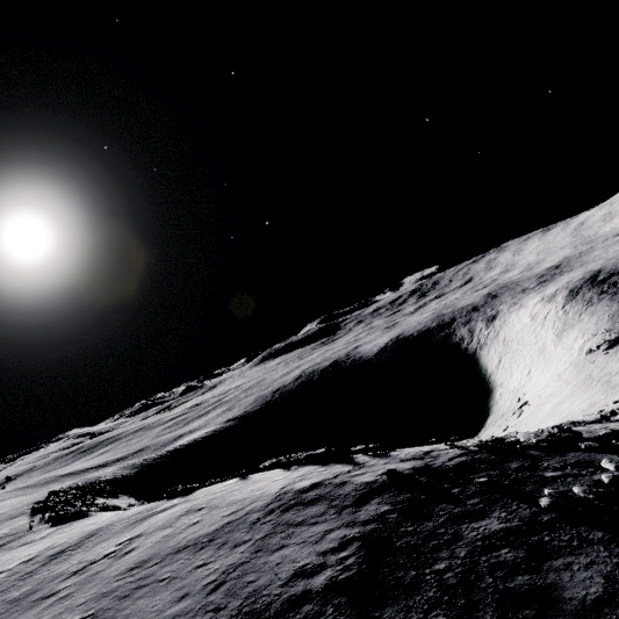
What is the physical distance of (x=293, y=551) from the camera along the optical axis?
11.9 metres

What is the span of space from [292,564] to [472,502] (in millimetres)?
6502

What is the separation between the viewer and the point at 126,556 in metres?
15.4

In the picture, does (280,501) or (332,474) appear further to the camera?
(332,474)

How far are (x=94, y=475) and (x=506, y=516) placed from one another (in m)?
71.4

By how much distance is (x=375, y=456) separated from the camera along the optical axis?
62.3ft

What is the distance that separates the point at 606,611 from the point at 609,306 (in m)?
62.2

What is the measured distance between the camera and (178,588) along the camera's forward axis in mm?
11618

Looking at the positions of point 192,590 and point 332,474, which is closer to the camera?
point 192,590

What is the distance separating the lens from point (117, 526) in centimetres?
2036

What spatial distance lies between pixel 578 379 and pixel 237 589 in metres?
53.3

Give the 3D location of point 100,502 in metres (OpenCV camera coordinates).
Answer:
(-27.23, 25.19, 46.57)

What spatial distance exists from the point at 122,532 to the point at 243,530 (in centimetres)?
939

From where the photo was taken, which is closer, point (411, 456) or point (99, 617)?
point (99, 617)

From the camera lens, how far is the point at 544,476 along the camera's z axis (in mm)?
13821

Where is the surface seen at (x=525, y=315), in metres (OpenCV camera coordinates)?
(41.70, 1.41, 73.08)

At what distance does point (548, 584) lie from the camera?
28.0 ft

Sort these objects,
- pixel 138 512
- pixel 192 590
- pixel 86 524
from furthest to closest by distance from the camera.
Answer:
pixel 86 524
pixel 138 512
pixel 192 590

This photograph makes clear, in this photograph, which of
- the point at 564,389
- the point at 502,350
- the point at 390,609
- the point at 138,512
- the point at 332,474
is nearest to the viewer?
the point at 390,609

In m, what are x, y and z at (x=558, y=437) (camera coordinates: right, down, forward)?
(11.77, 6.14, 17.71)

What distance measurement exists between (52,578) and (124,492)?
45.0 meters

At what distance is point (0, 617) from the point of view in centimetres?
1437

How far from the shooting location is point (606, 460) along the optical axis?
14.4 m
